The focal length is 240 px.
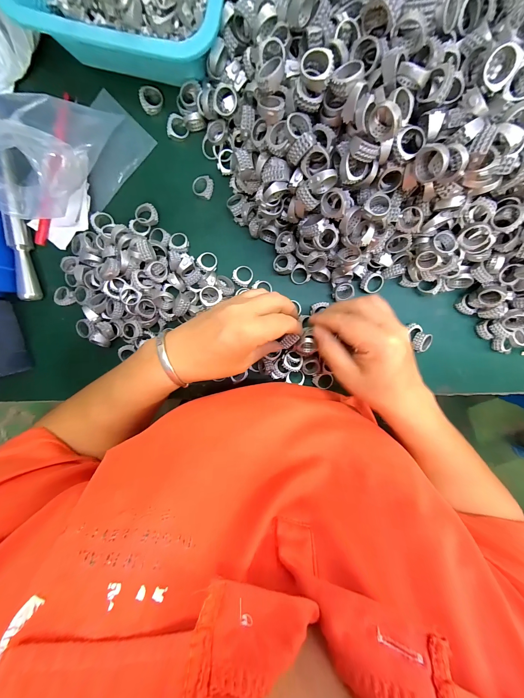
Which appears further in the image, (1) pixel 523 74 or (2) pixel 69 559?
(1) pixel 523 74

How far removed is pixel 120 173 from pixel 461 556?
456 millimetres

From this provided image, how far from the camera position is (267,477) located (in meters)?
0.17

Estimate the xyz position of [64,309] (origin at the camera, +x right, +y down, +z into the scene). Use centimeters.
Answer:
(-24.9, -5.0, 30.8)

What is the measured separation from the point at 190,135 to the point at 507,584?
47.0 cm

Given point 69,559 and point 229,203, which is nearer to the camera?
point 69,559

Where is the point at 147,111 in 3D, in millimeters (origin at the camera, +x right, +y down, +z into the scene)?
(-126, -261, 269)

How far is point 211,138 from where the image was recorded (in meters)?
0.26

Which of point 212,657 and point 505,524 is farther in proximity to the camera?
point 505,524

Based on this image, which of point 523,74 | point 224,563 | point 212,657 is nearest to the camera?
point 212,657

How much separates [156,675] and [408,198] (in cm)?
34.6

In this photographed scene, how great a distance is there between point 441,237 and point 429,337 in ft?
0.36

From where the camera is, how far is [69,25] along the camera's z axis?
0.656 feet

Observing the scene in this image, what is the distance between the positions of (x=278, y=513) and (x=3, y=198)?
0.41 metres

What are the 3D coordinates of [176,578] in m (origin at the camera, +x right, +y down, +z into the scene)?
(-0.040, 0.109, 0.116)

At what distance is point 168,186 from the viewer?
0.944 ft

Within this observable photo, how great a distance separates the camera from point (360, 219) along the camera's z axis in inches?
9.13

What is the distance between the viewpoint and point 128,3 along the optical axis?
0.633 ft

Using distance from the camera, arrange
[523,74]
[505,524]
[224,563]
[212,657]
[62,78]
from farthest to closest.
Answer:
[62,78] > [505,524] > [523,74] > [224,563] > [212,657]

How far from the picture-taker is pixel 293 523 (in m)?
0.15

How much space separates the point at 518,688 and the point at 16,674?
0.661 ft

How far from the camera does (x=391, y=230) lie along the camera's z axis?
0.807 feet

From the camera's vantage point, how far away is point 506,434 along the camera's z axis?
1002mm
